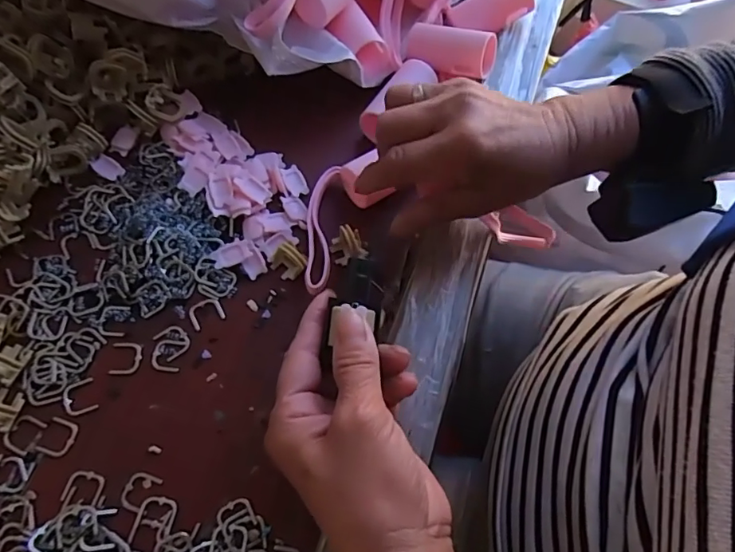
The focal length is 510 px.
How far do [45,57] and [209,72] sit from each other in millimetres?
103

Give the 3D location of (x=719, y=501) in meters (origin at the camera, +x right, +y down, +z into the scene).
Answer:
(0.105, 0.067, 0.151)

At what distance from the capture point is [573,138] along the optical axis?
275mm

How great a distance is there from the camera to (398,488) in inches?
7.48

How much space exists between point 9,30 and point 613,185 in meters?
0.38

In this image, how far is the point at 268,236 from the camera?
0.33 meters

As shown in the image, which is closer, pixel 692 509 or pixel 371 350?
pixel 692 509

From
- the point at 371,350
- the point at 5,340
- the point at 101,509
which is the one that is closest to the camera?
the point at 371,350

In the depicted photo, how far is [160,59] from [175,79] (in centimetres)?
1.6

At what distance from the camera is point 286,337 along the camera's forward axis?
315 millimetres

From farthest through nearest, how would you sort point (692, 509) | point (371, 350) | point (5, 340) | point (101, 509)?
point (5, 340), point (101, 509), point (371, 350), point (692, 509)

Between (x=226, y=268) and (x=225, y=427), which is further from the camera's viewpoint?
(x=226, y=268)

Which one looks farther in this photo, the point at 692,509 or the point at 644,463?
the point at 644,463

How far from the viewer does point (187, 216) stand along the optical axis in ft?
1.08

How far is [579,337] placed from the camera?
1.090 ft

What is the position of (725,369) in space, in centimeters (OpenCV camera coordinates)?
(11.6, 3.0, 16.5)

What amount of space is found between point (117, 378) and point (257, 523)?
4.50 inches

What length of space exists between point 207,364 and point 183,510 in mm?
78

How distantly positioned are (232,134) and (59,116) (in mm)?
110

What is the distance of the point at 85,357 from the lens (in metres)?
0.30

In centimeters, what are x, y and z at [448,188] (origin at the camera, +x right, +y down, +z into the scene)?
(4.4, -4.8, 27.8)

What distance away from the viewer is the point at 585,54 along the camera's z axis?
2.129ft

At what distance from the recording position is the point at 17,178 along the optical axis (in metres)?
0.30
